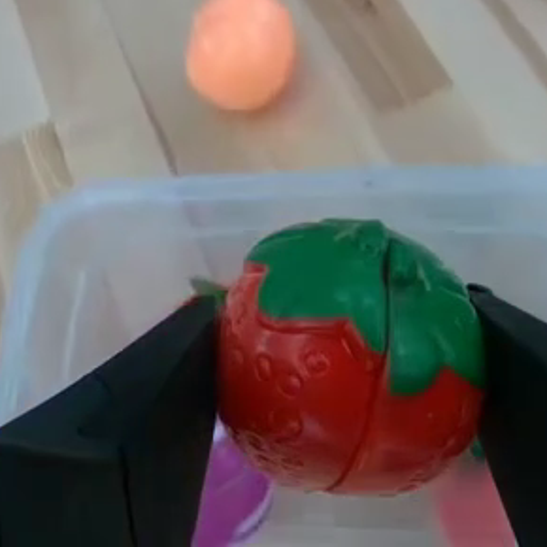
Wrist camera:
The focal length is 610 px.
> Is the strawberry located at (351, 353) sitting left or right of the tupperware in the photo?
Right
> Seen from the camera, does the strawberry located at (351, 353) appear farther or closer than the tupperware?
Closer
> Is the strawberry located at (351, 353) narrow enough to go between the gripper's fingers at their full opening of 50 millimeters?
Yes
